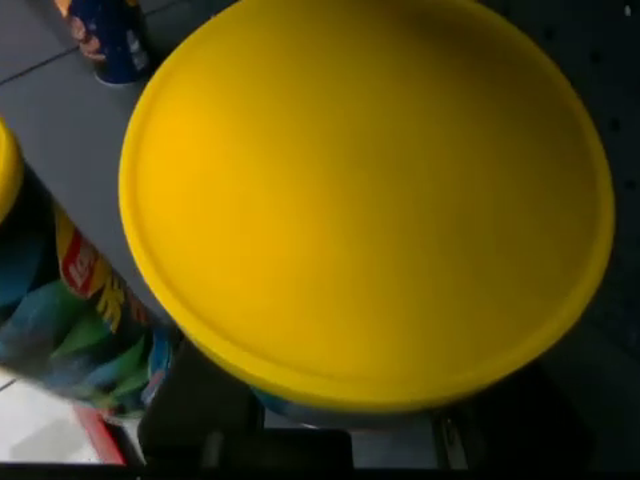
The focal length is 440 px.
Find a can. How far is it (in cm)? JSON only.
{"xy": [107, 20], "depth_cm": 35.6}
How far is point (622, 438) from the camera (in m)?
0.260
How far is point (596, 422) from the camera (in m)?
0.265
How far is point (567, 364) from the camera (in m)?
0.281
